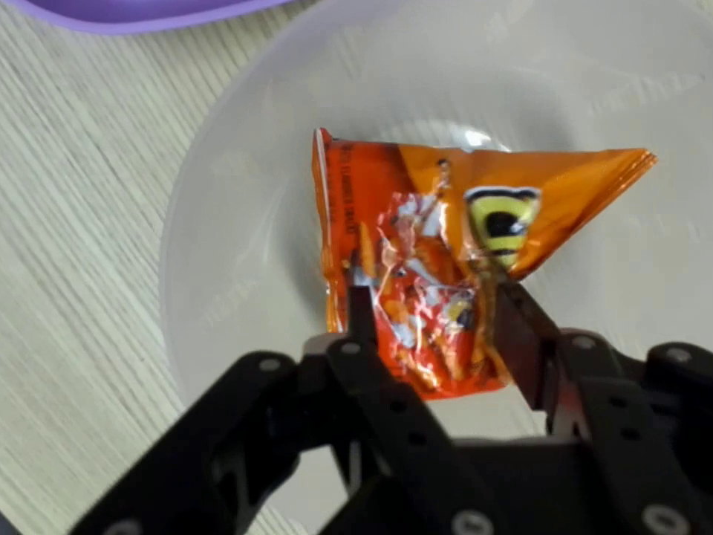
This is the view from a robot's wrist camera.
Tell me how far into the scene the surface at (x=156, y=313) sits, measured from the camera. Measure in centimeters. Reply in plain English. From the viewpoint of this photo, the surface at (x=156, y=313) is 25.0 centimetres away.
From the camera's point of view, which is nearer: the surface at (x=588, y=177) or the surface at (x=287, y=289)? Reply in plain English. Weighing the surface at (x=588, y=177) against the surface at (x=287, y=289) for camera distance, the nearer is the surface at (x=588, y=177).
Compute the depth of the surface at (x=145, y=311) in camera coordinates. Measure in centimeters. Reply in plain English. From where the picture was taken, the surface at (x=145, y=311) is about 24.9 centimetres away.
Where along the depth axis is the surface at (x=78, y=462), counting from the camera, in centimeters? Reply in plain English. Seen from the camera, the surface at (x=78, y=462) lies at a depth of 26.7 centimetres.
What is the depth value of the surface at (x=486, y=144), in centimeters? Reply in plain English. The depth of the surface at (x=486, y=144) is 24.1 centimetres.
How much distance separates the camera from the surface at (x=551, y=294), in centimeters? Reply in plain English. From the look of it, the surface at (x=551, y=294) is 26.0 centimetres from the camera.
